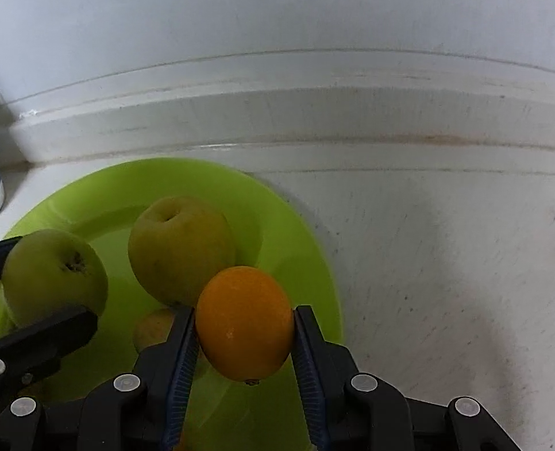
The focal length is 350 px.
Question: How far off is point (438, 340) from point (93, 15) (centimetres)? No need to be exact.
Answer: ~27 cm

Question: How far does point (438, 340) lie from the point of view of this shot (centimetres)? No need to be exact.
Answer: ~15 cm

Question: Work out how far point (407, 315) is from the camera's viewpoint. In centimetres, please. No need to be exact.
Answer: ~16 cm

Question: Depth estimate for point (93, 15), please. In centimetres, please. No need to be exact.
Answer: ~18 cm

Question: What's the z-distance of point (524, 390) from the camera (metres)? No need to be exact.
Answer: ~0.13 m

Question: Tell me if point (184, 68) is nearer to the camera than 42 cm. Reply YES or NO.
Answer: YES

